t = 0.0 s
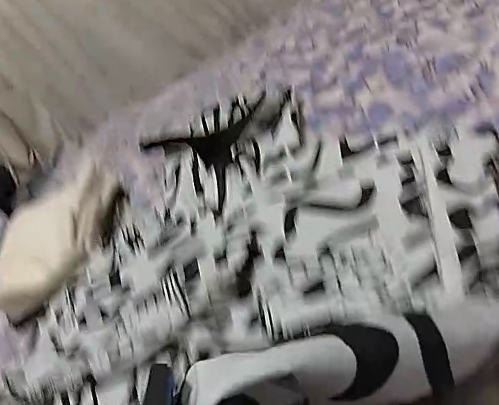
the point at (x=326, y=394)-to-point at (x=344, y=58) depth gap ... 0.616 m.
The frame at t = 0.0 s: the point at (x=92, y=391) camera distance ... 0.425 m.
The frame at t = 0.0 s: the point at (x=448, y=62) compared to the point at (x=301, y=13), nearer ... The point at (x=448, y=62).
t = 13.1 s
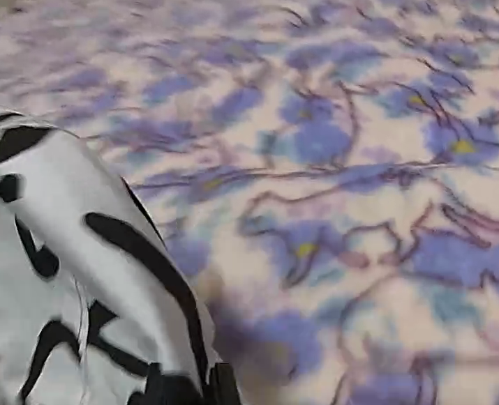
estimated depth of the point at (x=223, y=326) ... 0.229 m.
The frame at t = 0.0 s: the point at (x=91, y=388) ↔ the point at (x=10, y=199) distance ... 1.131 m.
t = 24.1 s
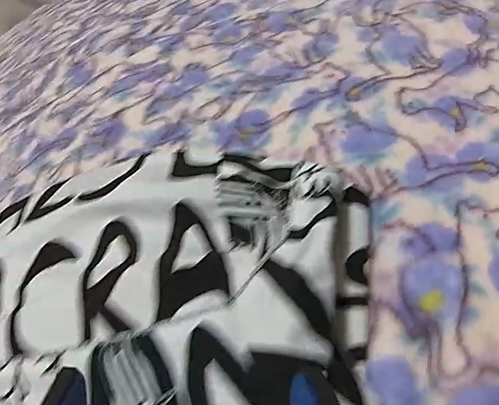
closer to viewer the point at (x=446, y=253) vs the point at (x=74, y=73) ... The point at (x=446, y=253).
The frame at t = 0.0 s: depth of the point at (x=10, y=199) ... 1.331 m.
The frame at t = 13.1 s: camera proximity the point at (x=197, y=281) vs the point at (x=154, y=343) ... The point at (x=154, y=343).
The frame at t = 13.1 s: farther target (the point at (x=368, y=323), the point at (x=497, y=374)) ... The point at (x=368, y=323).
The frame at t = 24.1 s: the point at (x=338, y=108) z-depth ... 0.361 m.
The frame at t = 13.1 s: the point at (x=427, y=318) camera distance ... 0.202 m.
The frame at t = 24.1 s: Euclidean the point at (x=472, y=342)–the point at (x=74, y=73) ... 0.643 m.
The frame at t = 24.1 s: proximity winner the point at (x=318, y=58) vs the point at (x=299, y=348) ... The point at (x=299, y=348).
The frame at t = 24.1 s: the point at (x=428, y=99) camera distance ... 0.335 m.
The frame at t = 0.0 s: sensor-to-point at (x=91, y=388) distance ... 0.435 m.
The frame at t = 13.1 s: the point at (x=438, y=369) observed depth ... 0.184 m.
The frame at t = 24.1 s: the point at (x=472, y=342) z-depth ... 0.195 m.
